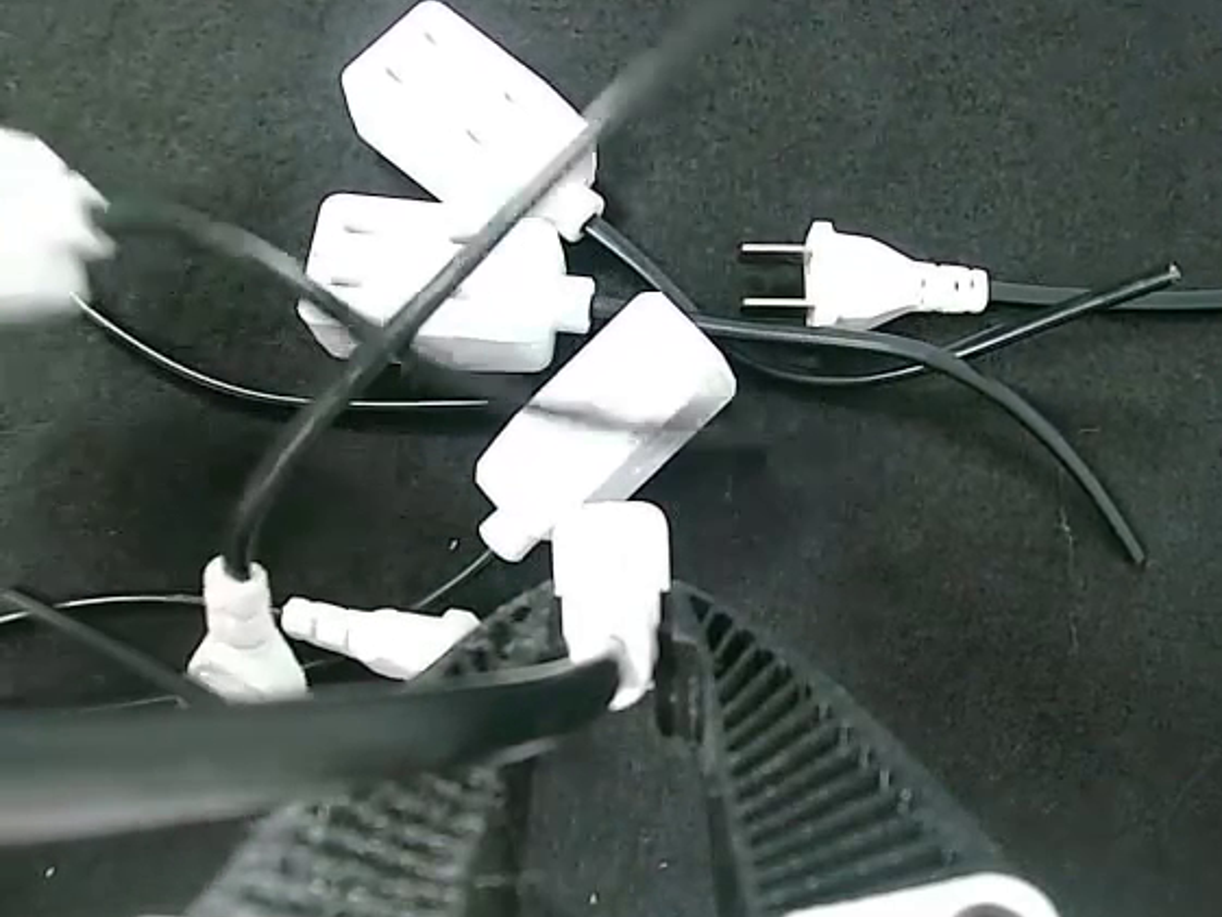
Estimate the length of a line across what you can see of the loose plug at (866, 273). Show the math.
Actual size ≈ 1.9 cm
Endpoints: (863, 328), (869, 237)
Size in pixels = sqrt((869 - 863)^2 + (328 - 237)^2) = 91 px
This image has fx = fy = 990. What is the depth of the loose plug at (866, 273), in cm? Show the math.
Depth = focal length * actual size / size in pixels = 990 * 1.9 / 91 = 20.7 cm
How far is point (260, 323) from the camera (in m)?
0.214
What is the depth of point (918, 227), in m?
0.217
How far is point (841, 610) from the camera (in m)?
0.195
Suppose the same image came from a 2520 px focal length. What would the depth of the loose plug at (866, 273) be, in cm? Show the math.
Depth = focal length * actual size / size in pixels = 2520 * 1.9 / 91 = 52.6 cm
